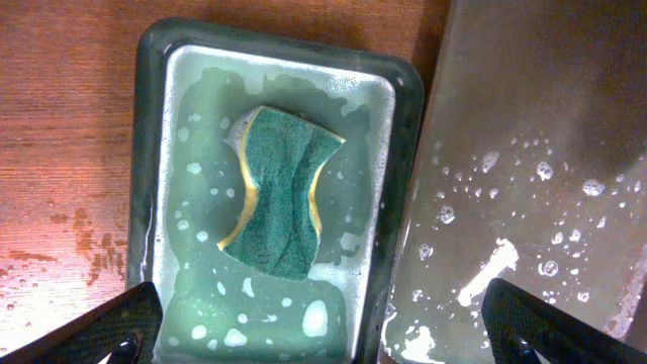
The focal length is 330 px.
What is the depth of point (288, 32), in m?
0.253
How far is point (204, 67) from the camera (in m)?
0.241
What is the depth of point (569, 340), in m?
0.065
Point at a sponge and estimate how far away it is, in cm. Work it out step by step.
Location: (284, 147)
Endpoints: (255, 268), (292, 115)
Apparent size = √((292 - 255)² + (268 - 115)²) = 157 px
True size ≈ 11.1 cm
Depth = focal length × true size / apparent size = 330 × 11.1 / 157 = 23.3 cm
